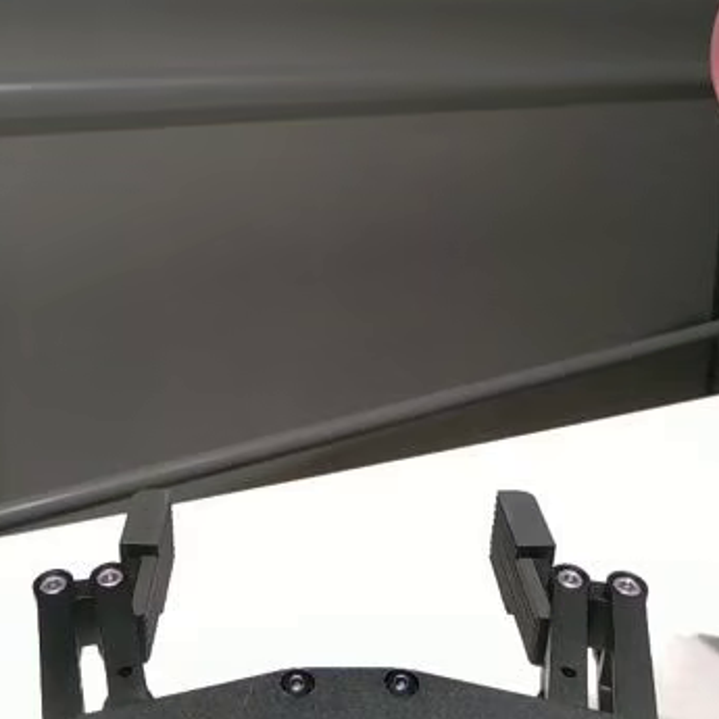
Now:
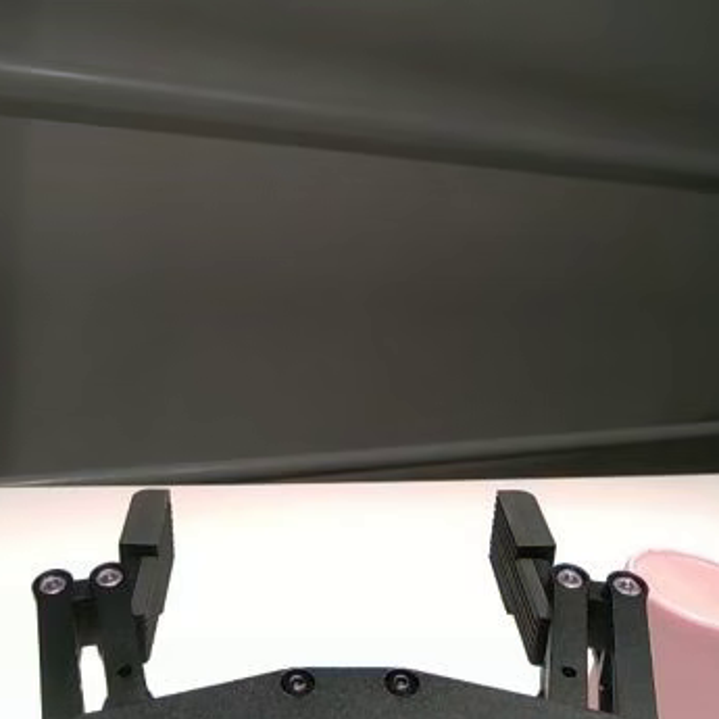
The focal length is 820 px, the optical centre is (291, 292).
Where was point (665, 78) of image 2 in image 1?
out of view
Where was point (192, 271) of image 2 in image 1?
[149, 263]
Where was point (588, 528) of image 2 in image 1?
[581, 486]
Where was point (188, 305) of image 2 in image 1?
[151, 297]
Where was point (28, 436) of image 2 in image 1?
[9, 456]
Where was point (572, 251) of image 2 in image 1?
[531, 178]
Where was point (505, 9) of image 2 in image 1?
out of view
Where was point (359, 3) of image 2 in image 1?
out of view
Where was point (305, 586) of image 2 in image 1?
[300, 600]
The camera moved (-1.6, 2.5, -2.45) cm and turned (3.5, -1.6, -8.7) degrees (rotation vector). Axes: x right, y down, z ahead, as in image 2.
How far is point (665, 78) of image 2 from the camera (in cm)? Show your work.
Match in image 1: out of view, so can't triangulate
Depth by eye ≈ 119.3 cm
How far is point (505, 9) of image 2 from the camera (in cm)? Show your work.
Match in image 1: out of view, so can't triangulate
Depth by eye ≈ 104.4 cm
